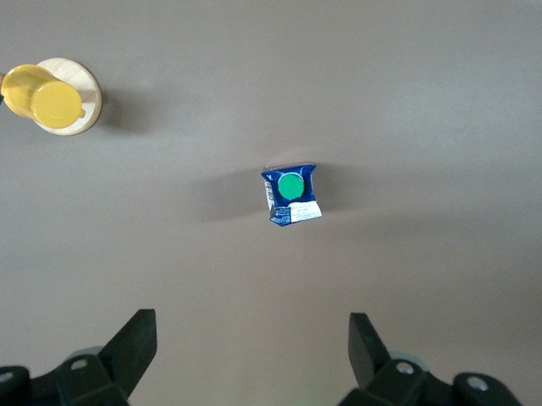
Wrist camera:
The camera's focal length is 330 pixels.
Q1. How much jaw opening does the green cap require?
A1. Close to 3.1 centimetres.

